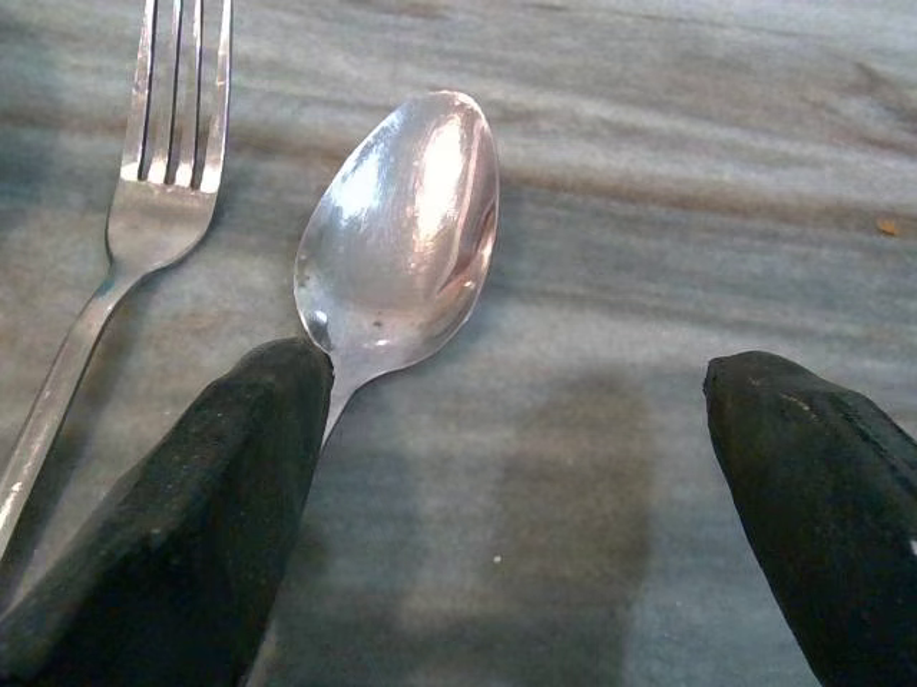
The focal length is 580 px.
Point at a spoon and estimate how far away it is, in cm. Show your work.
Position in the image: (400, 235)
Edges: (306, 225), (473, 308)
Size in pixels = √((473 − 306)² + (308 − 225)²) = 186 px
Real size ≈ 3.9 cm
Depth = focal length × real size ÷ size in pixels = 580 × 3.9 ÷ 186 = 12.2 cm
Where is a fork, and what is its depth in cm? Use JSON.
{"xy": [151, 188], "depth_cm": 12.6}
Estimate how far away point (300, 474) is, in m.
0.08
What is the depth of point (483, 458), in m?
0.11
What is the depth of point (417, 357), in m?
0.11
